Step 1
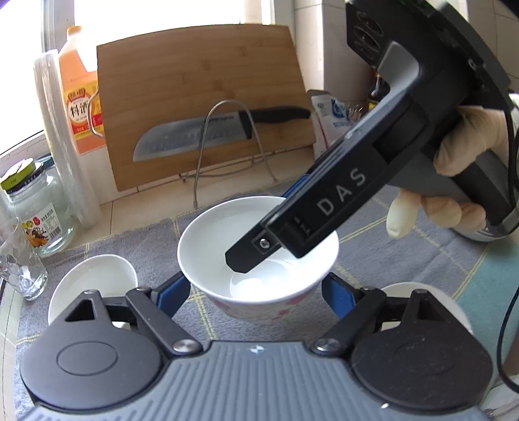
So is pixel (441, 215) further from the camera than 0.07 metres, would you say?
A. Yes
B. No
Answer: A
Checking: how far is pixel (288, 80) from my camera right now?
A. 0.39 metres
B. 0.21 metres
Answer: A
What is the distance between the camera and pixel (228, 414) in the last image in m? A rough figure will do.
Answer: 0.04 metres
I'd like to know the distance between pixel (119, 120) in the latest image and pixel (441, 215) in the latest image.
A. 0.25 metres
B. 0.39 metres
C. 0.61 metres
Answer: B
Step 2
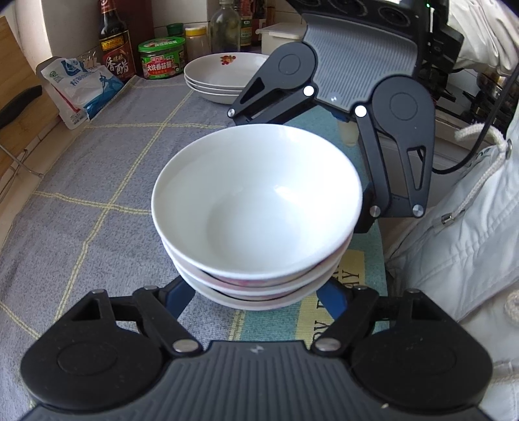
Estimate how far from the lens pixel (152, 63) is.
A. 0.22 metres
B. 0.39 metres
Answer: B
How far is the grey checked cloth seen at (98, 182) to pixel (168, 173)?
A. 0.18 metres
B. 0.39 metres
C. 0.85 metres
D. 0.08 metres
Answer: A
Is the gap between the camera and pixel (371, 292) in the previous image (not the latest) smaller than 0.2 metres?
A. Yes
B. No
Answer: A
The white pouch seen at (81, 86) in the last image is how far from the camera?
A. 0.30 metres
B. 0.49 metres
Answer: A
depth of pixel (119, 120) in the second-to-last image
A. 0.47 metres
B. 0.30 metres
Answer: B
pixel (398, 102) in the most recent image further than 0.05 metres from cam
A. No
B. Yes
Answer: B
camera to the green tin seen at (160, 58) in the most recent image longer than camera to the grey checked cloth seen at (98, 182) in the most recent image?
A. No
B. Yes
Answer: B
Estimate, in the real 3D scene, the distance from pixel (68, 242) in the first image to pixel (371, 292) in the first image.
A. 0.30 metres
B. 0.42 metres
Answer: B
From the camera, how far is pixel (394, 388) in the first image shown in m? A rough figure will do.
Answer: 0.04 metres
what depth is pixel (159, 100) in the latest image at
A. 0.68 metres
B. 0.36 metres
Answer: B
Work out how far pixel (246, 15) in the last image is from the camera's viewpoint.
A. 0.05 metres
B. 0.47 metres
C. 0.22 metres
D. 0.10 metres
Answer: B
